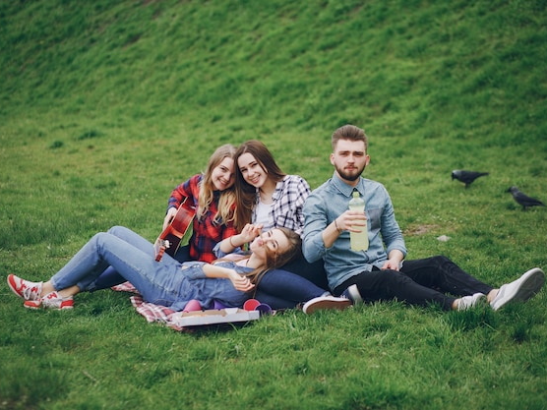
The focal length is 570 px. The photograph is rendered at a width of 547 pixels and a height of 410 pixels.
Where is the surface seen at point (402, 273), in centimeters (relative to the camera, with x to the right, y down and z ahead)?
(125, 66, 553)

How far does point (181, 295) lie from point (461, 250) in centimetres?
418

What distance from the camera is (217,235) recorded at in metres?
6.54

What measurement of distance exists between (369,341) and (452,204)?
19.7 ft

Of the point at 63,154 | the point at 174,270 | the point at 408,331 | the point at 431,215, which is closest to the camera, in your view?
the point at 408,331

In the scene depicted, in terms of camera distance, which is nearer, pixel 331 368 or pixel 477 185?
pixel 331 368

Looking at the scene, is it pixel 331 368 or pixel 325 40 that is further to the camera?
pixel 325 40

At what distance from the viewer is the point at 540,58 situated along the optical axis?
1451 centimetres

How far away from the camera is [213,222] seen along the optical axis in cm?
652

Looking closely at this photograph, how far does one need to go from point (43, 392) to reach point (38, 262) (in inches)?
138

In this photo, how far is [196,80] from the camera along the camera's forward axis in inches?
766

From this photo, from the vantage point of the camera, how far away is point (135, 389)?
13.7ft

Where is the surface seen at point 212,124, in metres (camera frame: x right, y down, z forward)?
(-1.79, -2.39, 17.00)

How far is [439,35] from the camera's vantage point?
16.6 m

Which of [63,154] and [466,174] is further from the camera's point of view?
[63,154]

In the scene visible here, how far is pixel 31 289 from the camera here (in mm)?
5794

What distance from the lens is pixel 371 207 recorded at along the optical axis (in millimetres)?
5868

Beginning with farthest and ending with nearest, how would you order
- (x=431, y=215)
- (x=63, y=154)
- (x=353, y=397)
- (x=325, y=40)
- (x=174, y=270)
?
(x=325, y=40), (x=63, y=154), (x=431, y=215), (x=174, y=270), (x=353, y=397)

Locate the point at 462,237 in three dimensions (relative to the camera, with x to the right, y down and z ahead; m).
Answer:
(2.79, 0.48, 8.43)

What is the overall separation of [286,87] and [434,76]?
14.4 ft

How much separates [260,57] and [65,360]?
16.0 metres

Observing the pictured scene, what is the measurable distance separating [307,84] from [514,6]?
20.1 feet

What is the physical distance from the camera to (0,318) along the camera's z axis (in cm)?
543
